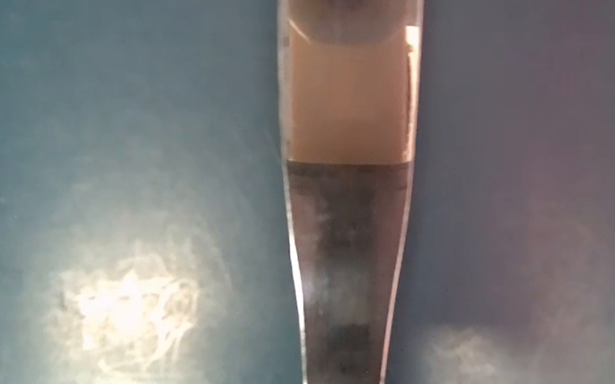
Based on this photo, what's the distance between the knife at pixel (x=346, y=249) and the point at (x=612, y=34)?
A: 26mm B: 64mm C: 100mm D: 41mm
D
Can you tell how far the point at (x=612, y=34) is from the camera?
A: 60mm B: 31mm C: 16mm
A
Between the point at (x=583, y=370) and the point at (x=222, y=83), what's the distance?
A: 66mm B: 106mm
A
Guess how far the knife at pixel (x=346, y=249) is from the lens.
A: 71mm B: 44mm
A
Estimate the real-world distance between the point at (x=244, y=127) and the point at (x=26, y=363).
A: 50mm B: 23mm C: 110mm D: 240mm
A
Report the depth value at the point at (x=244, y=127).
A: 68mm B: 38mm
A
How far is it from the point at (x=169, y=89) over to the point at (x=165, y=381)?
A: 43mm B: 30mm
A
